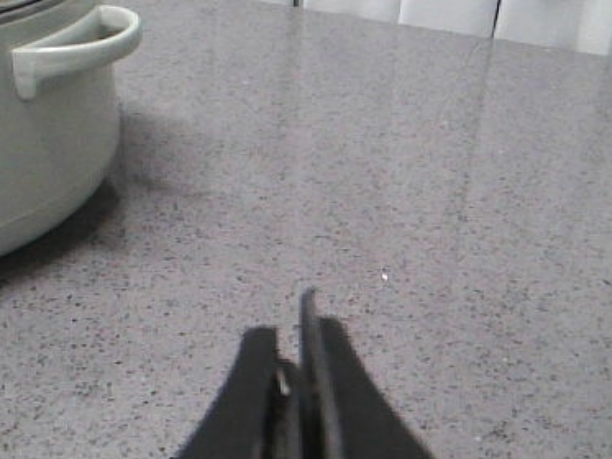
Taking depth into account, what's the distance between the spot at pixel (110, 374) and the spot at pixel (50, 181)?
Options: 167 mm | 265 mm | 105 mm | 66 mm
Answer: 105 mm
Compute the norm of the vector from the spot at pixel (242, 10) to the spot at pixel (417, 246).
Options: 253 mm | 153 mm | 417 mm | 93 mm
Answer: 417 mm
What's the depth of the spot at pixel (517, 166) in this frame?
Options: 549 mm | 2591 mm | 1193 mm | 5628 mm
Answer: 549 mm
